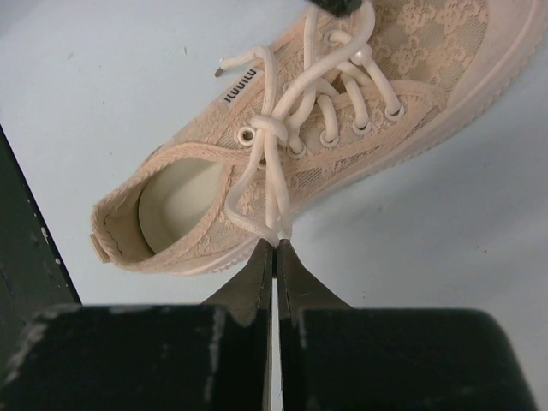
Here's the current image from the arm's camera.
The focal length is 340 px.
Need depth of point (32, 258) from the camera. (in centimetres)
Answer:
28.8 centimetres.
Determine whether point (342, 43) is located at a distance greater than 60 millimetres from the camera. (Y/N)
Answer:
Y.
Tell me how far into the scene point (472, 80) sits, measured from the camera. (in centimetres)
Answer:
14.5 centimetres.
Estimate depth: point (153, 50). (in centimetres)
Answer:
24.2 centimetres.
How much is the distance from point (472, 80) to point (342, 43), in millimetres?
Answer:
59 millimetres.
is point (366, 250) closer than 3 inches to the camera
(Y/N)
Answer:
N.
